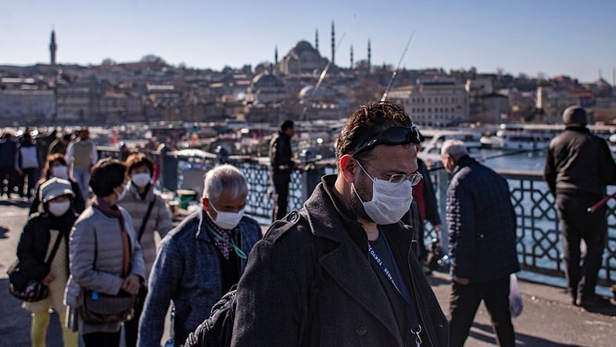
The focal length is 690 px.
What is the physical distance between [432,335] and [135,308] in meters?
2.02

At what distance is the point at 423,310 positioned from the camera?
154cm

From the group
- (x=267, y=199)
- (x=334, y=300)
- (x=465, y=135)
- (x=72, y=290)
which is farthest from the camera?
(x=465, y=135)

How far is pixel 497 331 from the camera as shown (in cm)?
313

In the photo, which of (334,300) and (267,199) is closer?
(334,300)

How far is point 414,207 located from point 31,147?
7.61 meters

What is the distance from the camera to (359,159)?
1.48 meters

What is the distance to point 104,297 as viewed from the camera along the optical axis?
113 inches

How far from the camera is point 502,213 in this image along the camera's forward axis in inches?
122

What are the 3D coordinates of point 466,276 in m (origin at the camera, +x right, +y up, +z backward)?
(0.70, -0.45, -3.06)

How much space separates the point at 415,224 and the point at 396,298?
221cm

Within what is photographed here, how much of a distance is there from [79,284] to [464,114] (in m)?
70.2

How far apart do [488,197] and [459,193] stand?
0.13 m

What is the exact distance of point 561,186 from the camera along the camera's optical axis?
4.03 meters

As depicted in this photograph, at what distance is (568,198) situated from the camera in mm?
3982

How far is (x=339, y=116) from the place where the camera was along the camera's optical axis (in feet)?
160

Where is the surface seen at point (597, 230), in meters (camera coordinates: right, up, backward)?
(1.65, -0.32, -3.96)

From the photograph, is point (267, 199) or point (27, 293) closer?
point (27, 293)

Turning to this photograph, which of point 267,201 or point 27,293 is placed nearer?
point 27,293

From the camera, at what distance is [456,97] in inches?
2403

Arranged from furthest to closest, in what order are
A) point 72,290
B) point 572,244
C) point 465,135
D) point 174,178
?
point 465,135
point 174,178
point 572,244
point 72,290

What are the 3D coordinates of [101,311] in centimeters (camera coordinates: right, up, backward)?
(-85, -57, -285)

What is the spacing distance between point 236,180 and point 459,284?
128cm
